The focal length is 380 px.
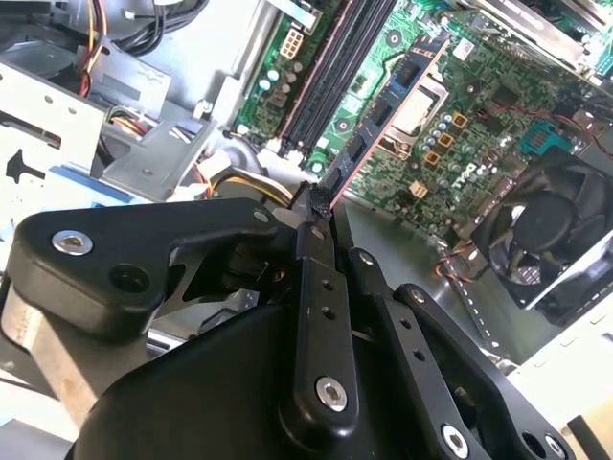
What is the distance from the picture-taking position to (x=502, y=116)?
0.318m

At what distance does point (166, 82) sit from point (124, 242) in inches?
8.67

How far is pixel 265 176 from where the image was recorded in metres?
0.350

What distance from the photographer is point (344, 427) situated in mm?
58

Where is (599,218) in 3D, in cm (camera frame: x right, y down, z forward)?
(17.4, -0.6, 22.2)

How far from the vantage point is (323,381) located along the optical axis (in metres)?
0.064

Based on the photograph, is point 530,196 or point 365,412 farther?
point 530,196

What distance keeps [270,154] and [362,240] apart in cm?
11.1

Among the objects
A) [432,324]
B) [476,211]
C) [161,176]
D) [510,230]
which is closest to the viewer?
[432,324]

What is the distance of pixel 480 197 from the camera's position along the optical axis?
357 millimetres

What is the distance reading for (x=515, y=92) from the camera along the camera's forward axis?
307mm

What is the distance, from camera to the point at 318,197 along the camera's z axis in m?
0.150

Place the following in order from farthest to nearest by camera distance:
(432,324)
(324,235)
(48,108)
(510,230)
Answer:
(510,230) → (48,108) → (324,235) → (432,324)

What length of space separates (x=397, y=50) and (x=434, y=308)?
24.3cm

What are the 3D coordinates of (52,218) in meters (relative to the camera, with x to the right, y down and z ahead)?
(-0.048, -0.002, 0.072)

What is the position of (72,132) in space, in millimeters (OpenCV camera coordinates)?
(-108, -45, 174)

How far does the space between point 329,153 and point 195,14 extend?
15.1 cm

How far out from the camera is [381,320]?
9.0 cm

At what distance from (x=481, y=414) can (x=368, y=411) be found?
0.111ft

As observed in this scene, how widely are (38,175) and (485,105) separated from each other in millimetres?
319

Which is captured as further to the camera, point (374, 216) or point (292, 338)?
point (374, 216)

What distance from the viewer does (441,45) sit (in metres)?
0.134
